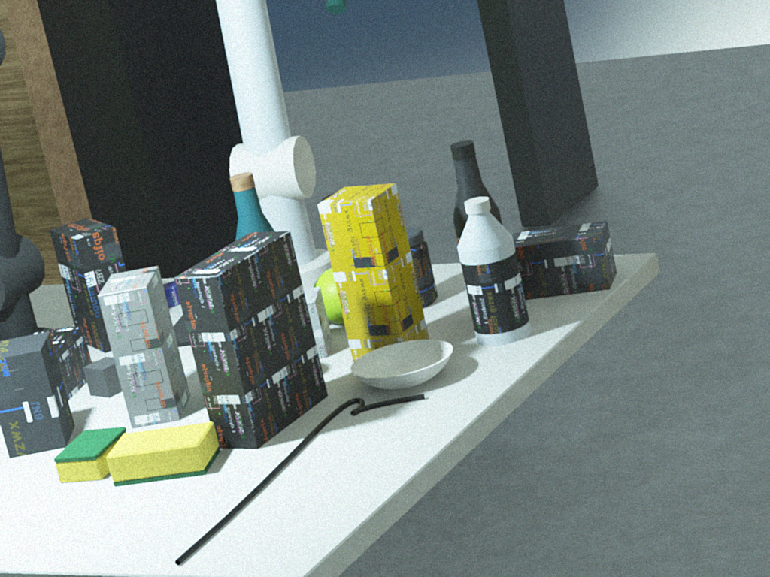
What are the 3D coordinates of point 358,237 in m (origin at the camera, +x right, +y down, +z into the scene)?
(-0.032, -0.063, 2.744)

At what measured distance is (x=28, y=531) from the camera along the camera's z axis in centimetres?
248.8

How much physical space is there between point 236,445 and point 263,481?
145mm

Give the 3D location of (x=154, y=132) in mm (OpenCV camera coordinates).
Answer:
(-548, -371, 5363)

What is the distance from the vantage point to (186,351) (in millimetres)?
3016

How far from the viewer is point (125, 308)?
2705 mm

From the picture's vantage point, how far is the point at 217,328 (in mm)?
2554

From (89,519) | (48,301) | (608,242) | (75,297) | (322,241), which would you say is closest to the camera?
(89,519)

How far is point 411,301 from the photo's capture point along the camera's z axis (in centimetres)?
279.7

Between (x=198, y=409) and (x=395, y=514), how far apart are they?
47.8 cm

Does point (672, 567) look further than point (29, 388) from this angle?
Yes

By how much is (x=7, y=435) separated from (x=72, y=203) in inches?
70.28

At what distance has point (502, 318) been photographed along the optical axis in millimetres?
2754

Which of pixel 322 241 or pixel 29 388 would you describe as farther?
pixel 322 241

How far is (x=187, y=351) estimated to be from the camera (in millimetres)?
3015

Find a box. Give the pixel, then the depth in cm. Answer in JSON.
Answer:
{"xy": [144, 347], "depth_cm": 271.9}

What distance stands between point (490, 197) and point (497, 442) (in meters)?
1.583

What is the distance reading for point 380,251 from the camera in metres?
2.736

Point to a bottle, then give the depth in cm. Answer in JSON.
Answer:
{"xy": [492, 278], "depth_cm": 273.9}
